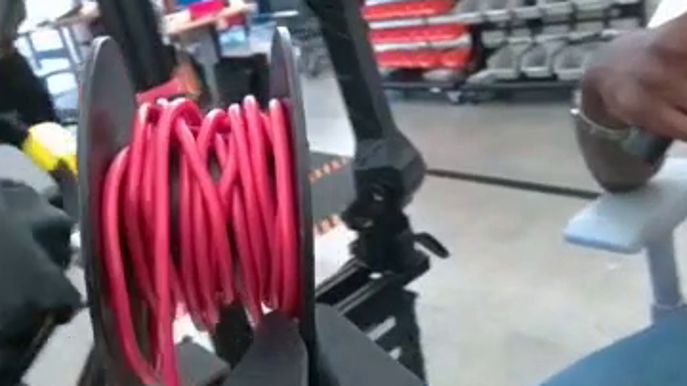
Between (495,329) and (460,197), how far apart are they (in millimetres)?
988

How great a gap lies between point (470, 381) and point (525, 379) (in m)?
0.141

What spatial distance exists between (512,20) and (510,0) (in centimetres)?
10.2

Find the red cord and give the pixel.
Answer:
(199, 224)

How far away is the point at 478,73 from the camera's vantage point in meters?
3.807

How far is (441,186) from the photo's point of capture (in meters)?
2.983

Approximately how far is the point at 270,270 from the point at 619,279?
2.138 meters

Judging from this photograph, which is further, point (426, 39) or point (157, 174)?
point (426, 39)

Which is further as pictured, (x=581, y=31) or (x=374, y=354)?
(x=581, y=31)

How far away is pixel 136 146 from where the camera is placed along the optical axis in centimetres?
11.1

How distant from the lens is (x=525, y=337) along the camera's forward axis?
1.867m

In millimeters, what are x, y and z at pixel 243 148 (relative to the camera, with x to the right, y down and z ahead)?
(-18, -8, 111)

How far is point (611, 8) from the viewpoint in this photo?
3339mm

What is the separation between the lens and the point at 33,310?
0.364ft

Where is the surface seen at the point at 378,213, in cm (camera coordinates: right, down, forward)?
(3.9, 2.5, 74.4)

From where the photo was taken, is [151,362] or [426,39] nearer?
[151,362]

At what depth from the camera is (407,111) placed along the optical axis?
412.7 cm

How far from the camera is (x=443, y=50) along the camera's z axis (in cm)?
393.6
